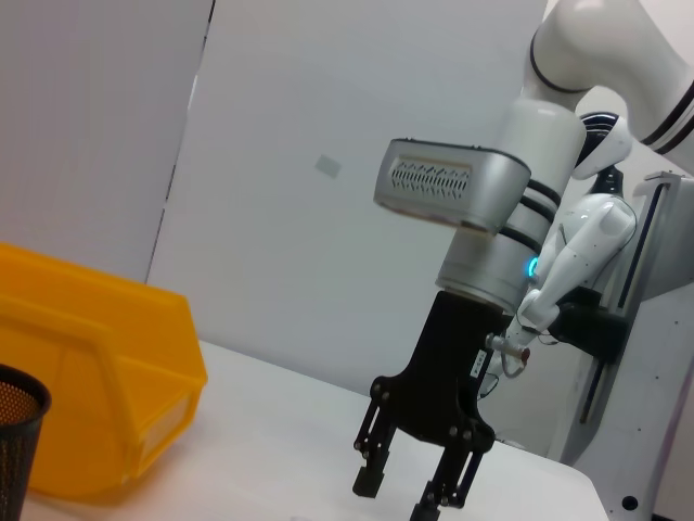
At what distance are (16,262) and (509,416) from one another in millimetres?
2026

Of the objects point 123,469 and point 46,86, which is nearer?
point 123,469

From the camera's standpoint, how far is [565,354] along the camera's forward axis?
83.67 inches

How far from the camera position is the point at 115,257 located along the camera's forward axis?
0.876 meters

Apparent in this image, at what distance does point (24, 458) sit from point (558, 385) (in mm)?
2050

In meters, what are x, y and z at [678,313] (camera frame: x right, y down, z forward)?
(0.956, 0.141, 1.884)

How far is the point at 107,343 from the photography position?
1.329ft

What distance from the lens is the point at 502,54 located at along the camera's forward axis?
811 mm

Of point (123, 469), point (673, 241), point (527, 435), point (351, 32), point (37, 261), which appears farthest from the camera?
point (527, 435)

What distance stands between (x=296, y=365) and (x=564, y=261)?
4.009 ft

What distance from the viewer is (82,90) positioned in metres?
0.855

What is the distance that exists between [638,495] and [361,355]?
148.7 cm

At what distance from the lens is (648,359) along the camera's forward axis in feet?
6.249

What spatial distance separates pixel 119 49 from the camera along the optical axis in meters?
0.845

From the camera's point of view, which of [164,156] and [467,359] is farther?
[164,156]

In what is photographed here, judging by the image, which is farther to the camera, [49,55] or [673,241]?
[673,241]

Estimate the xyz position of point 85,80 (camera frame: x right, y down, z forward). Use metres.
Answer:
(-0.325, -0.234, 0.853)

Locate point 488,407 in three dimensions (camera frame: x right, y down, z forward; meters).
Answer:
(0.532, 0.516, 2.370)

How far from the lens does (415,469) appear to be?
0.635 m

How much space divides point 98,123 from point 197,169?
139mm

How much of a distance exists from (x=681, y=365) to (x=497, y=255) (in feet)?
5.527

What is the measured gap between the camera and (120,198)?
868mm

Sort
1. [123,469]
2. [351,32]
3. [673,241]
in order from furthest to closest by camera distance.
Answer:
[673,241] > [351,32] > [123,469]
